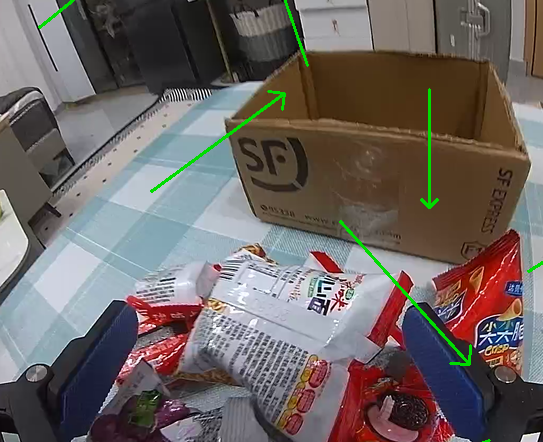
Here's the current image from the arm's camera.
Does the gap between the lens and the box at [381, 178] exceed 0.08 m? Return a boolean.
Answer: true
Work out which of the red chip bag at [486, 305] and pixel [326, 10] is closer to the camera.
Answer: the red chip bag at [486, 305]
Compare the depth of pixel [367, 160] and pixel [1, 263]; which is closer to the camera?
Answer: pixel [367, 160]
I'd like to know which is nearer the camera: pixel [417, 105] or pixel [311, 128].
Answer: pixel [311, 128]
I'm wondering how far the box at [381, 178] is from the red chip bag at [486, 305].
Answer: about 0.102 m
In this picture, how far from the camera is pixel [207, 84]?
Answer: about 2.013 m
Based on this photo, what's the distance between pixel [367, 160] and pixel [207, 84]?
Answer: about 2.078 m
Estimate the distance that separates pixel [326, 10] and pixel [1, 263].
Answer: about 1.627 m
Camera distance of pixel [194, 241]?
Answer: about 0.301 m
